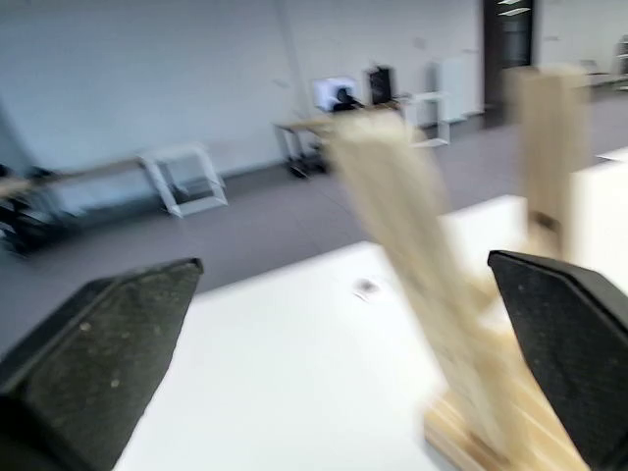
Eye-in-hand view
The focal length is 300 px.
| closest between point 38,397 and point 139,274 | point 38,397 |
| farther from camera (point 198,270 vs point 113,286) | point 198,270 |
| dist point 117,392 to point 129,289 | 2.1 centimeters |
| point 129,289 range from camera | 6.5 centimeters |
